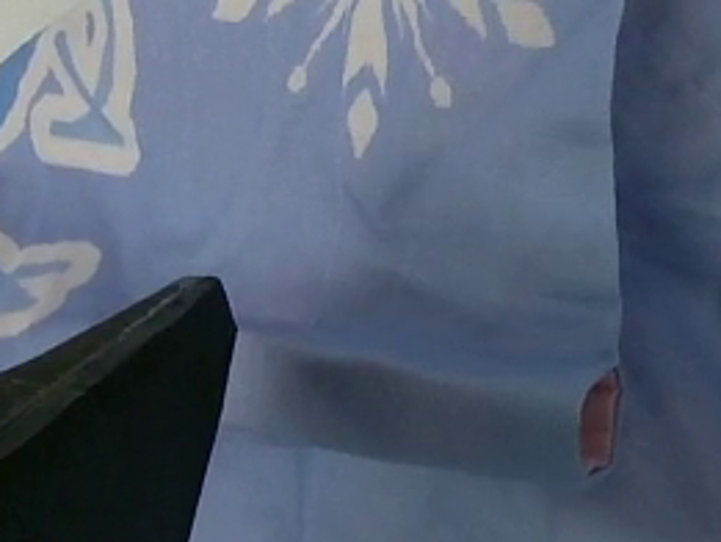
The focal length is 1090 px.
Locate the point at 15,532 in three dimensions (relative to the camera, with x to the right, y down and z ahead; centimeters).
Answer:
(-2.8, 2.1, 9.8)

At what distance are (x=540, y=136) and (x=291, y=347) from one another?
5.5 cm

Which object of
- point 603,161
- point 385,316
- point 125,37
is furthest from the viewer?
point 125,37

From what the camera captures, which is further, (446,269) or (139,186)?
(139,186)

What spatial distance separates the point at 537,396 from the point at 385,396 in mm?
27

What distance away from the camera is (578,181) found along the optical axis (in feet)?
0.514

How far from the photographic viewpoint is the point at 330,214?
182 millimetres

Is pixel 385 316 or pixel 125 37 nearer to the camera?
pixel 385 316

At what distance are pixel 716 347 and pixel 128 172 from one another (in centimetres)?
11.3

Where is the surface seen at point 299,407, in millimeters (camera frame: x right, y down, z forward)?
(-9, 22, 185)

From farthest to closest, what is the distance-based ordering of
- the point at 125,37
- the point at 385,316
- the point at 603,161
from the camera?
1. the point at 125,37
2. the point at 385,316
3. the point at 603,161

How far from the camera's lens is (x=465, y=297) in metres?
0.169

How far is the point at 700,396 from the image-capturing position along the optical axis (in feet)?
0.612

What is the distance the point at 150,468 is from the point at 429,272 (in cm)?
5.9

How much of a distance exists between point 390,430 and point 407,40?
0.062m

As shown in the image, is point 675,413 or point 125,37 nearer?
point 675,413

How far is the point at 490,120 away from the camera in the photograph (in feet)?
0.536

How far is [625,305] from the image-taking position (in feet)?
0.616

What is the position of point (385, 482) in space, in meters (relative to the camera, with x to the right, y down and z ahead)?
(0.005, 0.037, 0.197)

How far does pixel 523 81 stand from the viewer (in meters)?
0.160

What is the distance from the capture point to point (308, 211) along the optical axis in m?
0.184

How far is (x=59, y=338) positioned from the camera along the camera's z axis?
0.196 m
